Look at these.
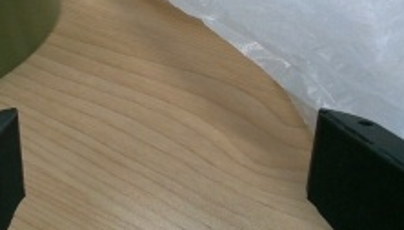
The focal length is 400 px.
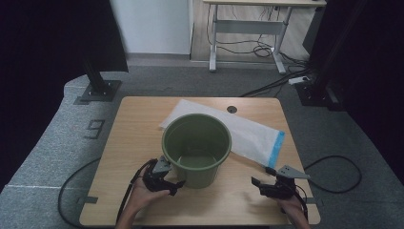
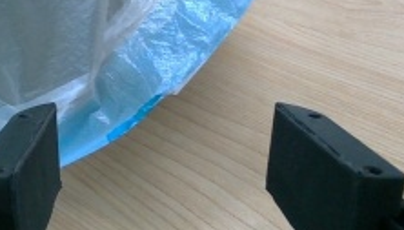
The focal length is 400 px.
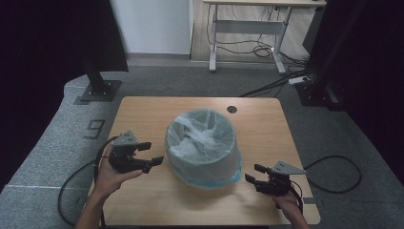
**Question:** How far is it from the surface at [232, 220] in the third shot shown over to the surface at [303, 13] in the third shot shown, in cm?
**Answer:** 17.4 cm

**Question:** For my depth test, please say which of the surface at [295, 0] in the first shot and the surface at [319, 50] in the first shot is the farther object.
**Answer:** the surface at [295, 0] in the first shot

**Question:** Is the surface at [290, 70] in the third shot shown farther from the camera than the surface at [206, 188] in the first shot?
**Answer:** yes

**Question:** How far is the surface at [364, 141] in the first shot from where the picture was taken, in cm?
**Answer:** 8.8 cm

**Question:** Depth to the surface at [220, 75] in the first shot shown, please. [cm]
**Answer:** 20.1 cm

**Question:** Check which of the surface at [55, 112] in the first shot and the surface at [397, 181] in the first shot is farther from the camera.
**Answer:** the surface at [55, 112] in the first shot

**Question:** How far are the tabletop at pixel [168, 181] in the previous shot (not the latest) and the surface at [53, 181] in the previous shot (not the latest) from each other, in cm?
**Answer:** 10.0 cm

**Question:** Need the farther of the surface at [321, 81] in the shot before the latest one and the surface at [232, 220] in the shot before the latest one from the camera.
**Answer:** the surface at [321, 81] in the shot before the latest one

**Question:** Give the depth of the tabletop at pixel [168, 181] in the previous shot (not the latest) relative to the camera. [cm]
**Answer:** 19.2 cm

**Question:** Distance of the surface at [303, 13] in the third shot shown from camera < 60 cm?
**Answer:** yes

